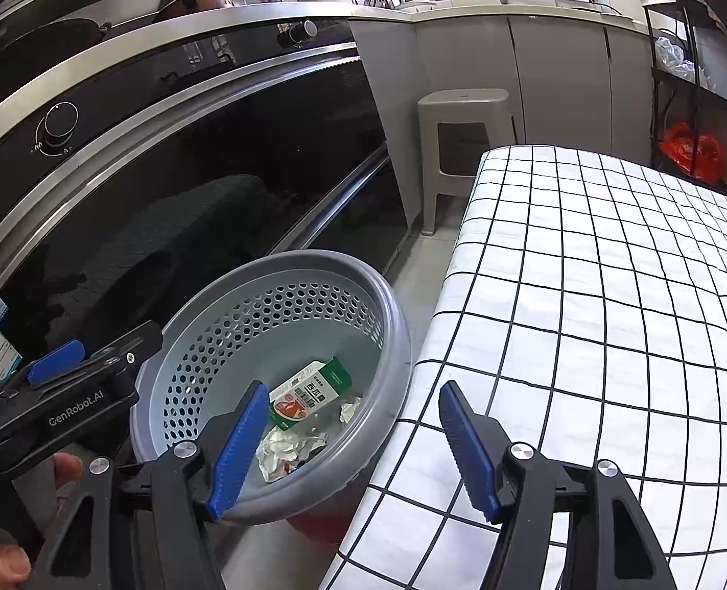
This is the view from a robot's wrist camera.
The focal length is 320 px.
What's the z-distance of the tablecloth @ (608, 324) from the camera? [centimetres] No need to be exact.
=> 19
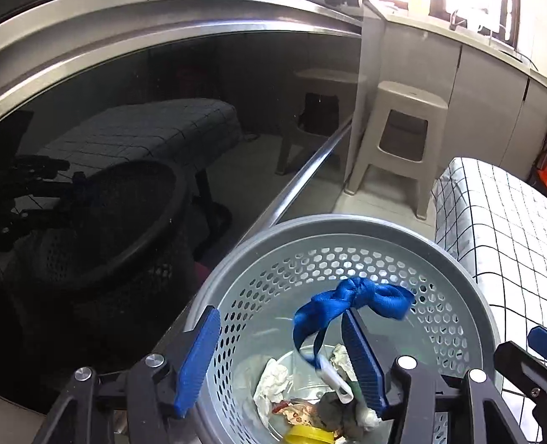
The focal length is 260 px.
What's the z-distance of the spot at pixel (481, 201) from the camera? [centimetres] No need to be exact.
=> 32
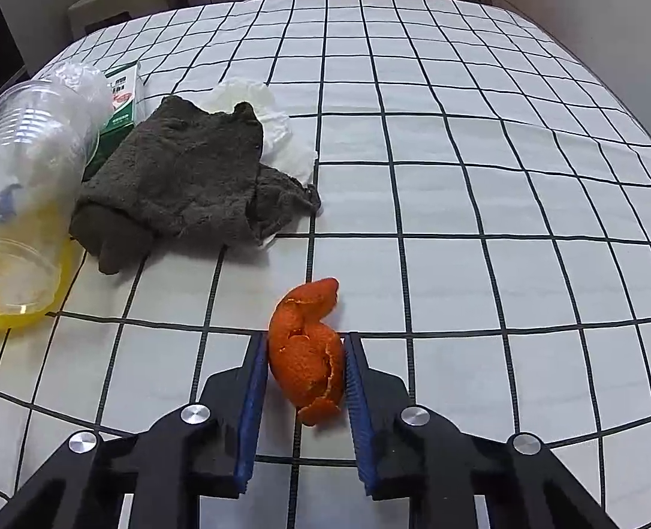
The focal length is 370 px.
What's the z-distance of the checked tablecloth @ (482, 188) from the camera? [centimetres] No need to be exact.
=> 18
